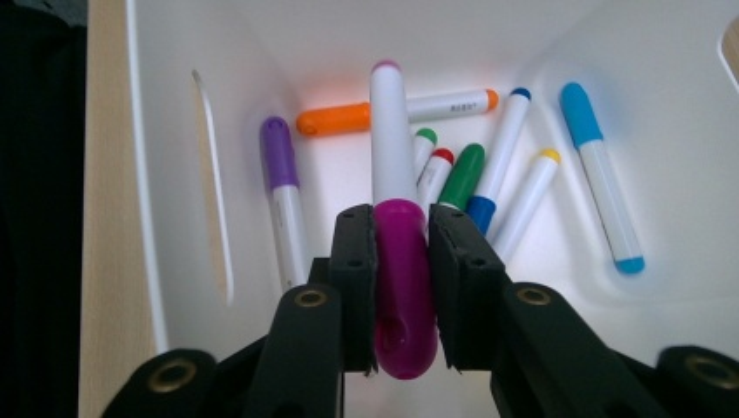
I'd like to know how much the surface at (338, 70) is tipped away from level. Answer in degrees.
86
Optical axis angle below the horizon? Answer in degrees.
74
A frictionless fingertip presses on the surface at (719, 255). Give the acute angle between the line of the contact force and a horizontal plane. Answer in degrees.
12
